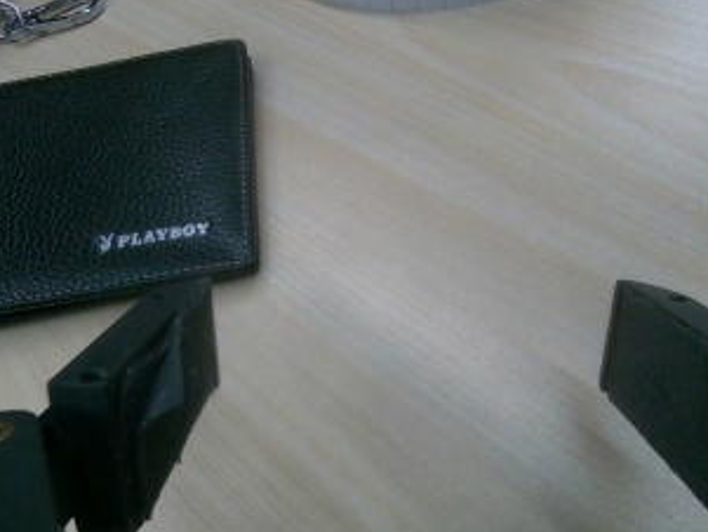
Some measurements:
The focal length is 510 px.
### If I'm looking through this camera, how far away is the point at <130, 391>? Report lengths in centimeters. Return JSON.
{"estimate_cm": 6.5}

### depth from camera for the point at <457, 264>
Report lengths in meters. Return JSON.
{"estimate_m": 0.140}

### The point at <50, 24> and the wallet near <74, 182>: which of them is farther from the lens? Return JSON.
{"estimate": "point at <50, 24>"}

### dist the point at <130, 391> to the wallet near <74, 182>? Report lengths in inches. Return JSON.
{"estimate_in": 4.9}

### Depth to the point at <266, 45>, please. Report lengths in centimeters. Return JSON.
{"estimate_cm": 20.4}

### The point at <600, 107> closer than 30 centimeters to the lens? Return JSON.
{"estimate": true}

